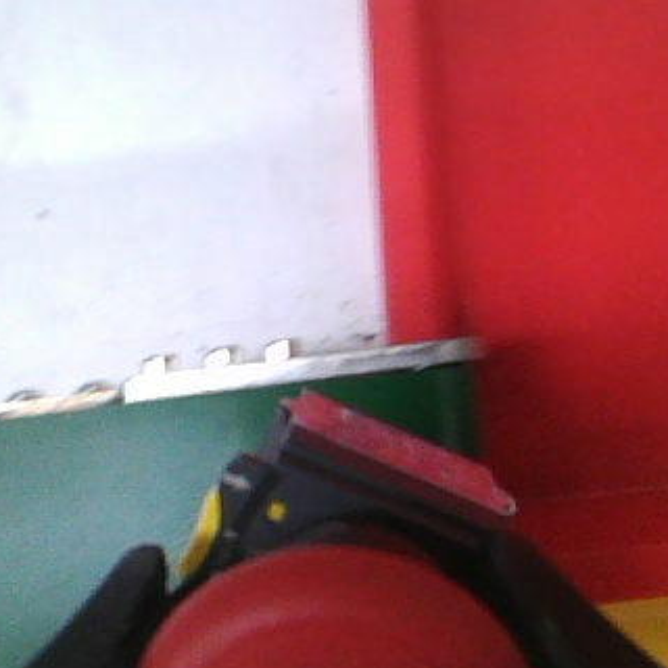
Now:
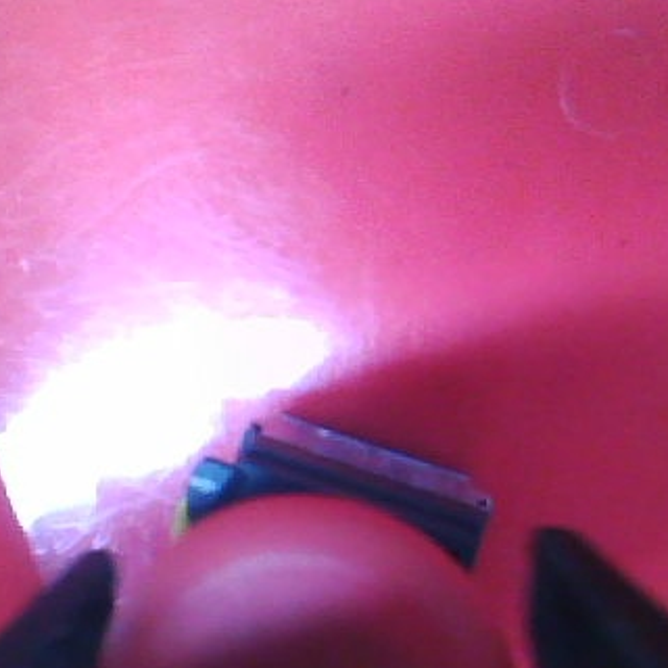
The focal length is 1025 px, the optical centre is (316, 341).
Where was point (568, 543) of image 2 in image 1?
on the gripper
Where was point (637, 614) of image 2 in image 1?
on the gripper
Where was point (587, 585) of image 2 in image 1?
on the gripper
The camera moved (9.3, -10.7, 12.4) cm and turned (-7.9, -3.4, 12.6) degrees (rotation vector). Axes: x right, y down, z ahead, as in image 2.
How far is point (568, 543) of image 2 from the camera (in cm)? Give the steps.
Same point in image 1: it moves with the camera, so can't triangulate
Estimated depth ≈ 11.0 cm
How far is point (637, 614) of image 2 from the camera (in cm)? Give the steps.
Same point in image 1: it moves with the camera, so can't triangulate
Estimated depth ≈ 9.3 cm
